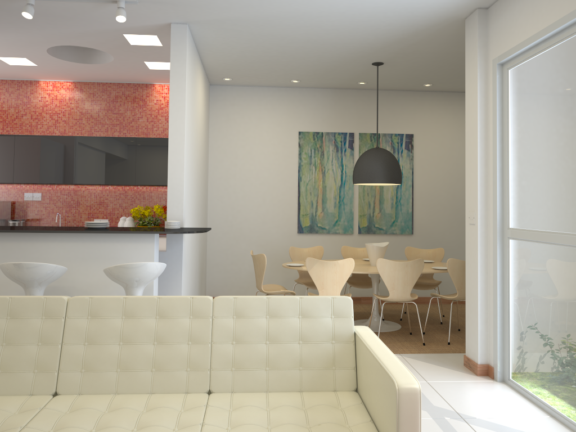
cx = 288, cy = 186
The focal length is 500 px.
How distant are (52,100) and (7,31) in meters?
2.09

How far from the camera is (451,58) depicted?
5.90m

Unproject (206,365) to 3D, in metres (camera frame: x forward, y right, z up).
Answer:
(2.64, -0.43, -0.95)

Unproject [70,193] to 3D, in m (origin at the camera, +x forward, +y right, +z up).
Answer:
(7.13, -3.11, -0.09)

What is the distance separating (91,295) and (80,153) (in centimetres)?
329

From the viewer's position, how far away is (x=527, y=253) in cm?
381

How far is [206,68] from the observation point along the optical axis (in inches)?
254

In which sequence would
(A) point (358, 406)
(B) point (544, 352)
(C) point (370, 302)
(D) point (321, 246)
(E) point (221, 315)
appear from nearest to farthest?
(A) point (358, 406) → (E) point (221, 315) → (B) point (544, 352) → (D) point (321, 246) → (C) point (370, 302)

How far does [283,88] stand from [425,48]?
247 cm

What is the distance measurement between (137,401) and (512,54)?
3617 mm

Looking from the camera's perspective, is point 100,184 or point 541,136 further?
point 100,184

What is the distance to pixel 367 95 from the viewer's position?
747 centimetres

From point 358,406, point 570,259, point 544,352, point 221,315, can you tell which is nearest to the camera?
point 358,406

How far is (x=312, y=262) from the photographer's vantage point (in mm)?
5180

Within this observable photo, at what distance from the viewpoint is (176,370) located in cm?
263

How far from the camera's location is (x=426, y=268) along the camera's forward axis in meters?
5.78

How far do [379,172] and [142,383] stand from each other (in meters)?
3.87

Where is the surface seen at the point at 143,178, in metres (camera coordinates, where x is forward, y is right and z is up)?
(6.86, -2.00, 0.12)

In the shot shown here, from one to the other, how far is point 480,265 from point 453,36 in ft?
7.79

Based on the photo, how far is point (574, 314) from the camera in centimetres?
324

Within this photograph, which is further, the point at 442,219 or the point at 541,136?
the point at 442,219

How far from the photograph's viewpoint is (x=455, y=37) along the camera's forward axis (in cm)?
517

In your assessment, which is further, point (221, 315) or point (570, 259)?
point (570, 259)
